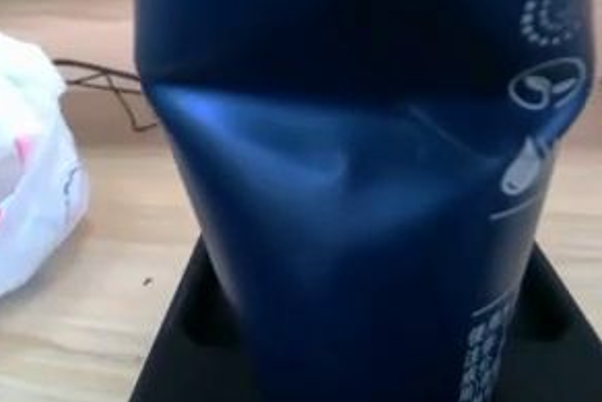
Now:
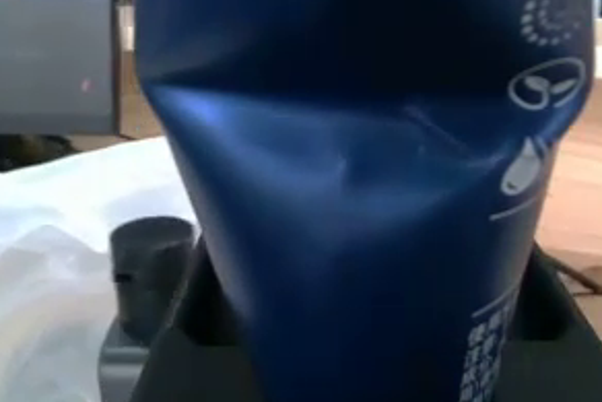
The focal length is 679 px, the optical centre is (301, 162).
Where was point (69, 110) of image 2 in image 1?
out of view
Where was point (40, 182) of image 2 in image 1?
out of view
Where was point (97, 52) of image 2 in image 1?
out of view
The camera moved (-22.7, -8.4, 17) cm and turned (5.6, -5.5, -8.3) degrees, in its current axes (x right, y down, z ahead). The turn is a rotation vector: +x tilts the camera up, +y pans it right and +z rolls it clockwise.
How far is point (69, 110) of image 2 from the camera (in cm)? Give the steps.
In image 1: out of view, so can't triangulate
Depth: about 50.1 cm
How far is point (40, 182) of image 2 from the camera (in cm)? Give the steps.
In image 1: out of view, so can't triangulate
Depth: about 28.0 cm
